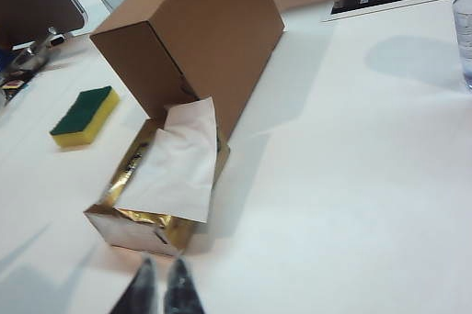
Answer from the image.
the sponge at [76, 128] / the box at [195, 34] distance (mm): 279
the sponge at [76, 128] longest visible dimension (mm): 119
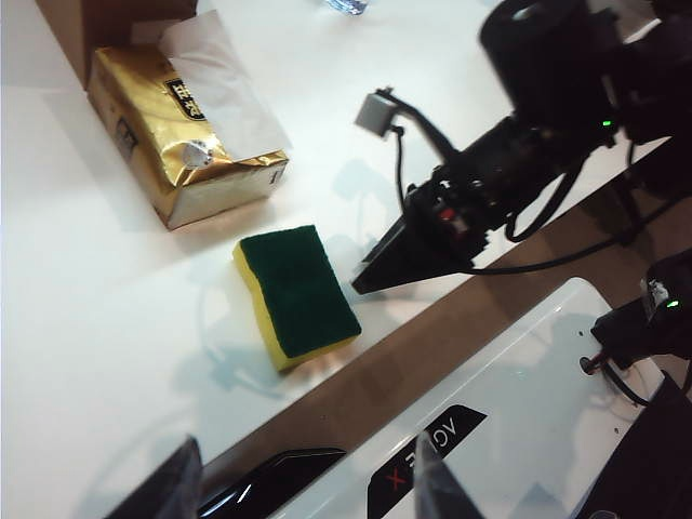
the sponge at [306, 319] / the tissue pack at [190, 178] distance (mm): 134
